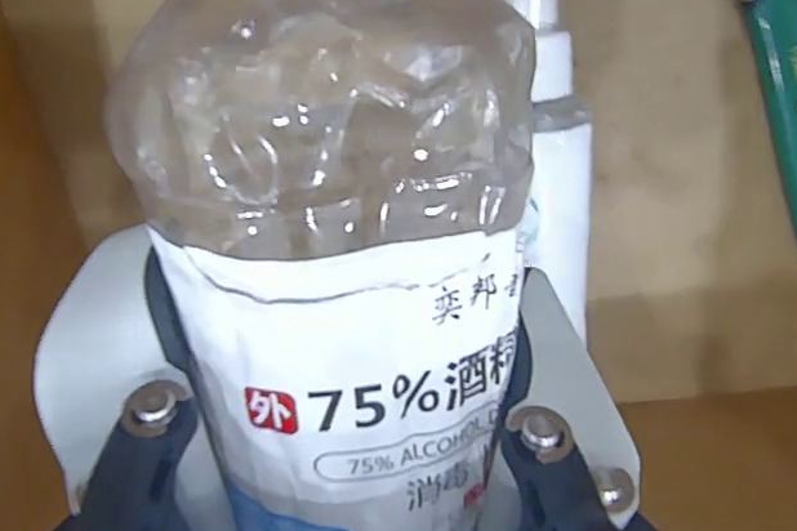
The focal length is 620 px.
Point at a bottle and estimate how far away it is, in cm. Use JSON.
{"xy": [320, 114], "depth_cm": 7.3}
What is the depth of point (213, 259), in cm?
8.0
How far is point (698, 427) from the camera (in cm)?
23.9
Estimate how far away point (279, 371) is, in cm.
8.5
